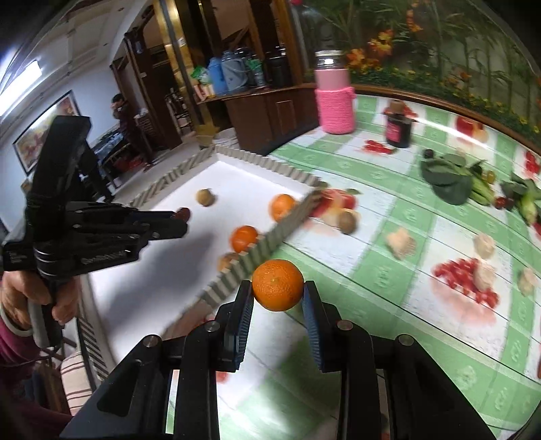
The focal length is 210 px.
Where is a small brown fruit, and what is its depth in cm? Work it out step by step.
Position in the image: (346, 219)
Edges: (347, 211), (347, 234)
Apparent size = 234 − 211 = 23 px
Real size ≈ 2.4 cm
Depth = focal length × real size ÷ apparent size = 210 × 2.4 ÷ 23 = 21.9 cm
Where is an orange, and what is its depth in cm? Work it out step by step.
Position in the image: (277, 281)
Edges: (277, 259), (277, 311)
Apparent size = 311 − 259 = 52 px
Real size ≈ 2.9 cm
Depth = focal length × real size ÷ apparent size = 210 × 2.9 ÷ 52 = 11.7 cm
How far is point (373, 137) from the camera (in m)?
0.369
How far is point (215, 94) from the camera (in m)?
1.438
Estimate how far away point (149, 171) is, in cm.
263.0
